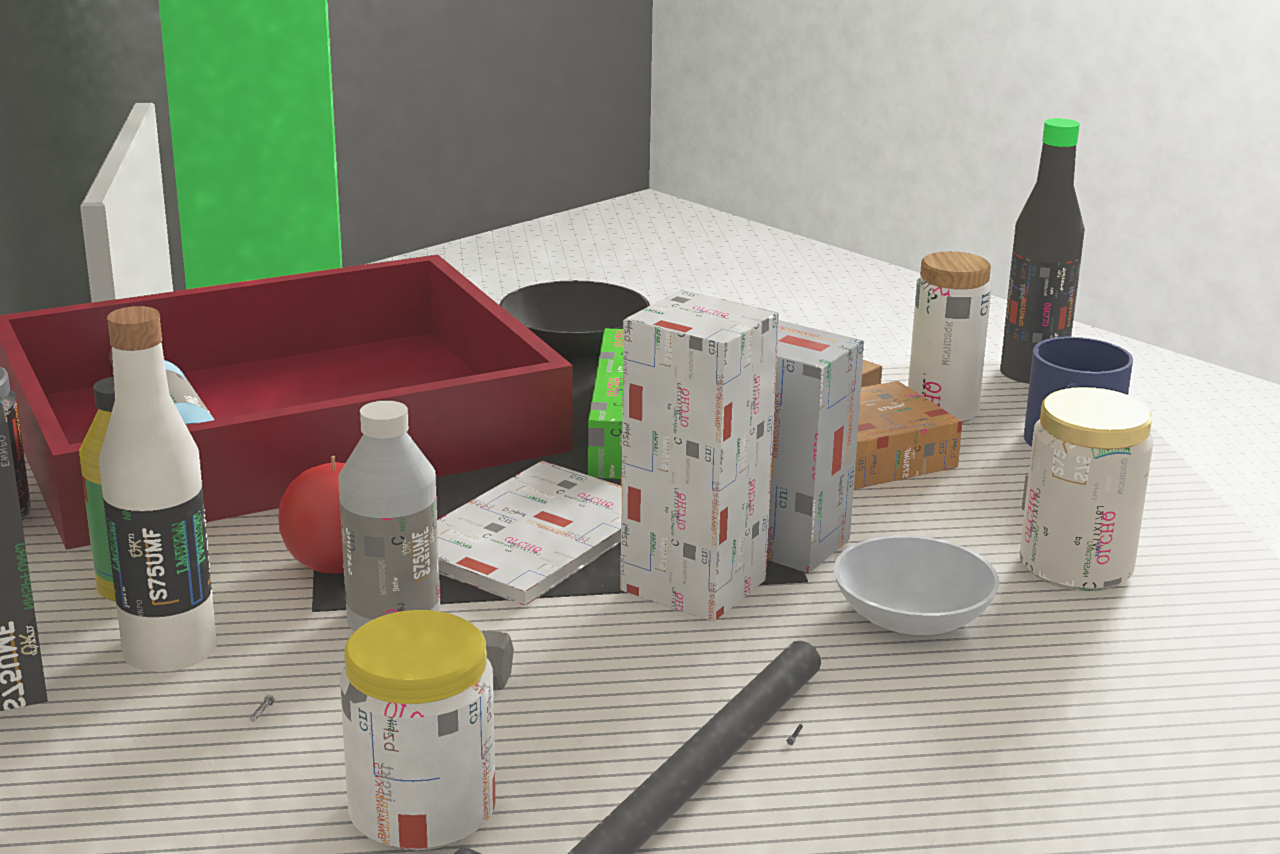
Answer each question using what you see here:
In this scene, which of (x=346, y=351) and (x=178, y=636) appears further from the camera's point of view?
(x=346, y=351)

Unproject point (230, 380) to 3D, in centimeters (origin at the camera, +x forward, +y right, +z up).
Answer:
(154.6, -35.9, 4.1)

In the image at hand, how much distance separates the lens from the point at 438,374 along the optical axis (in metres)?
1.565

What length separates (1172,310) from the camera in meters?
3.947

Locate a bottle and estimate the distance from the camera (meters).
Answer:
(388,520), 1.123 meters

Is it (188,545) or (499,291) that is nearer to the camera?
(188,545)

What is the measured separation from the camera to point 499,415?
138.7 cm

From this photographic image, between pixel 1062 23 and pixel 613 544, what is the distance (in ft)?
9.843

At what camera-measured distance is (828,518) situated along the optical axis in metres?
1.254

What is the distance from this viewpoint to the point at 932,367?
1469 mm

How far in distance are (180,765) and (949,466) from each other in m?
0.663

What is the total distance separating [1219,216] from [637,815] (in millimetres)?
3177

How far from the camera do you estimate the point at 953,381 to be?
1.469m

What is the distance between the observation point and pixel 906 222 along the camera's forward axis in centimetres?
442.6

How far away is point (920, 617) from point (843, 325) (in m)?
2.990

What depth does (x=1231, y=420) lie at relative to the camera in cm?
363.0

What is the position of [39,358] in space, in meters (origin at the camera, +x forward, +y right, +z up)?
(1.497, -0.510, 0.058)

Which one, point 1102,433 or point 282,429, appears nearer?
point 1102,433
